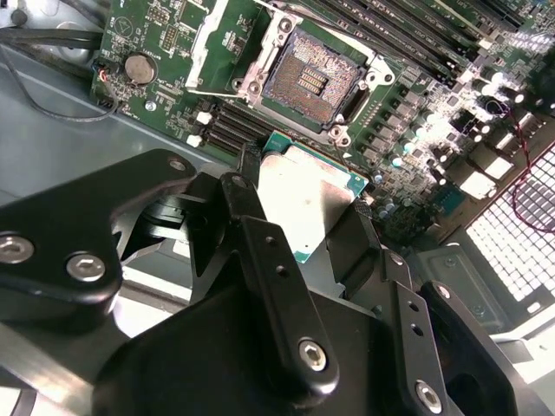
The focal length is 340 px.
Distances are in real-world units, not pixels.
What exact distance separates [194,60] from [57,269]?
213 millimetres

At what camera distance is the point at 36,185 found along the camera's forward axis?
0.18 metres

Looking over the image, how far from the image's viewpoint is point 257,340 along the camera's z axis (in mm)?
70

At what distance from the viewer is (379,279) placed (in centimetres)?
11.2

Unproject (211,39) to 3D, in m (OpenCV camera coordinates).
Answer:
(-0.045, -0.115, 0.236)

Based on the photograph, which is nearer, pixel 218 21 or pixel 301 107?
pixel 218 21

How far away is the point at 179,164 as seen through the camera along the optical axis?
0.11 m

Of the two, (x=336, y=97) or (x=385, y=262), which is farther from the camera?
(x=336, y=97)

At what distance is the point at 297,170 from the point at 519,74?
0.21m

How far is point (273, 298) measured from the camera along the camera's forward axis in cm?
7.2

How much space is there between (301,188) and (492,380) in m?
0.09

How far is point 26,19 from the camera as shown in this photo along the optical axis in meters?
0.24

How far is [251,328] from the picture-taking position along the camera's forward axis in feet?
0.24

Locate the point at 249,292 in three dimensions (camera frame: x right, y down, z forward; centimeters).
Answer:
(-0.6, 2.0, 7.8)

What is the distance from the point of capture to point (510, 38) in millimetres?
233

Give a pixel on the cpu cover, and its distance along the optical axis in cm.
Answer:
[201, 44], 23.6 cm

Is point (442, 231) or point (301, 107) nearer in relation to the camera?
point (301, 107)

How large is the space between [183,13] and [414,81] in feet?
0.55
